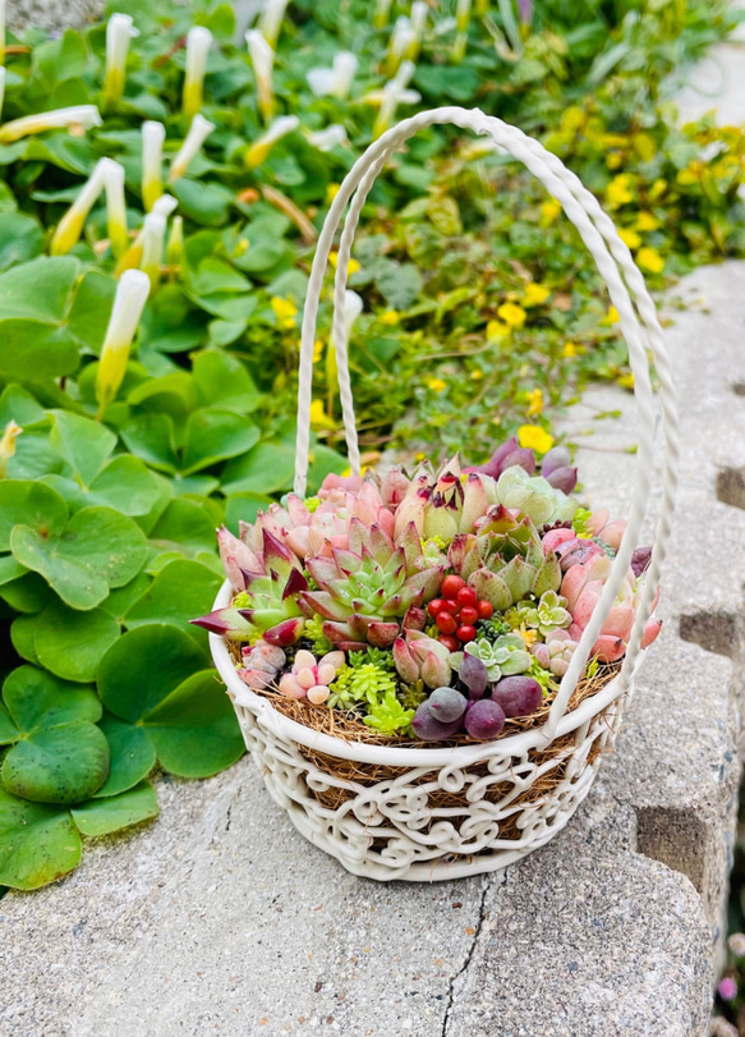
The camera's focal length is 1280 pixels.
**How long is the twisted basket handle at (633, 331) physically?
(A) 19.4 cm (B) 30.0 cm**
(A)

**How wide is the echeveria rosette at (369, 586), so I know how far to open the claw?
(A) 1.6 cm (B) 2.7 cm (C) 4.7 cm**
(C)

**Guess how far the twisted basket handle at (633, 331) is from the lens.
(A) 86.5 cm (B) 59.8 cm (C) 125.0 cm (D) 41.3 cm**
(D)

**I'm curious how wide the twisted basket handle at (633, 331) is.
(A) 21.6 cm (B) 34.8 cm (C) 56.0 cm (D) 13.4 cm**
(D)

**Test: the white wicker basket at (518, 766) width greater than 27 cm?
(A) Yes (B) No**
(B)

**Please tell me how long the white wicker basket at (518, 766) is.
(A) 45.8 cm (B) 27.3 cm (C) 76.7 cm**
(B)

